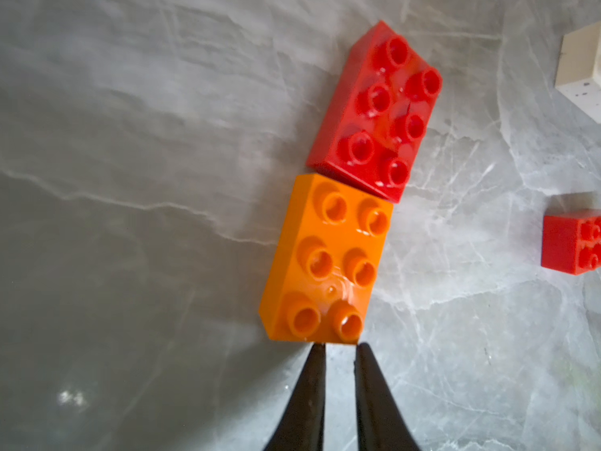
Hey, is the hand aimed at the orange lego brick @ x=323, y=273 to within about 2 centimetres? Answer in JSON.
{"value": false}
